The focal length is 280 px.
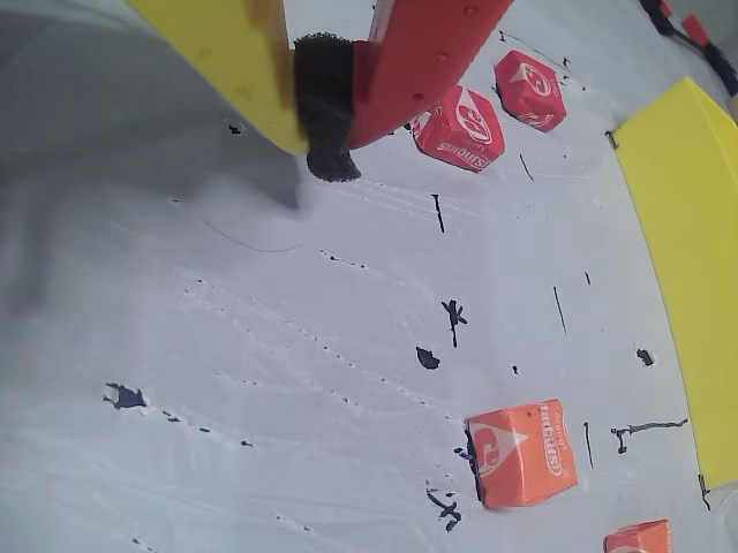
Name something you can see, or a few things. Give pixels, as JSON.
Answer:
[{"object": "orange candy", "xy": [525, 453]}]

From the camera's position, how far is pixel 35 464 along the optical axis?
145mm
